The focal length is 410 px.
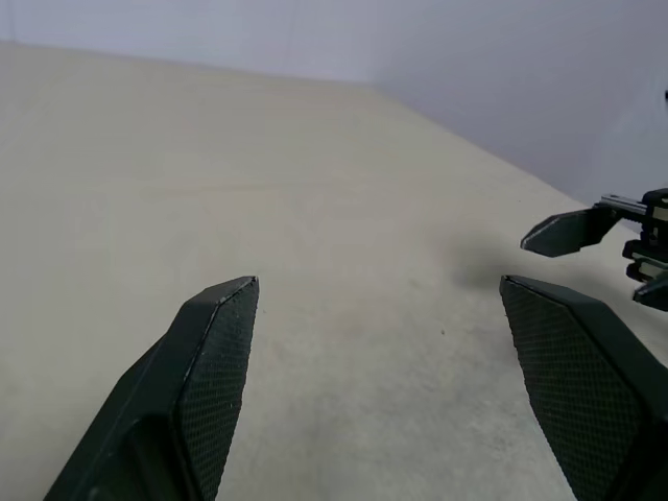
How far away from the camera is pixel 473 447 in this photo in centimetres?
17.5

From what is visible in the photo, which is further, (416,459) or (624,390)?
(416,459)

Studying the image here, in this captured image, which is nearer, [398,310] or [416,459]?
[416,459]

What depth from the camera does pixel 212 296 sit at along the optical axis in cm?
8.1

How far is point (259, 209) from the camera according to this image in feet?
0.922

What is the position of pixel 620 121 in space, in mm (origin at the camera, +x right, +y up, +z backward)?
(597, 275, -846)

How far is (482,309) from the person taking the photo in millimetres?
259

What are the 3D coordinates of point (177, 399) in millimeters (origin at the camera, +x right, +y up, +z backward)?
(-23, -21, -59)

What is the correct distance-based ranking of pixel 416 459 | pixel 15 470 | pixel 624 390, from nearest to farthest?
pixel 624 390 < pixel 15 470 < pixel 416 459

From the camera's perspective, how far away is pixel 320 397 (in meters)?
0.174

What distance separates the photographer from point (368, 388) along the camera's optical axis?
185 millimetres

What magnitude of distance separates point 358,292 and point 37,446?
0.523 ft

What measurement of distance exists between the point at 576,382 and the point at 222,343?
0.063 m

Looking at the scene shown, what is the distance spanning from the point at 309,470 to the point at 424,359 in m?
0.087

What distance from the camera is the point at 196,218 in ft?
0.824

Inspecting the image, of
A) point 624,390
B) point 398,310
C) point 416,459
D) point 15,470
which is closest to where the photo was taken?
point 624,390

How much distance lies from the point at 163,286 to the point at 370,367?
0.349ft

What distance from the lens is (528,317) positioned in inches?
3.50

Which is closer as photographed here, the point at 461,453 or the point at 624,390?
the point at 624,390

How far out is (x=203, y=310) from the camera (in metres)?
0.075

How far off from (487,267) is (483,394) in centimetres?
12.3

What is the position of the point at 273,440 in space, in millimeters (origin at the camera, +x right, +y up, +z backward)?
(-22, -70, -152)

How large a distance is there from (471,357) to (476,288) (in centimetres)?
6.8
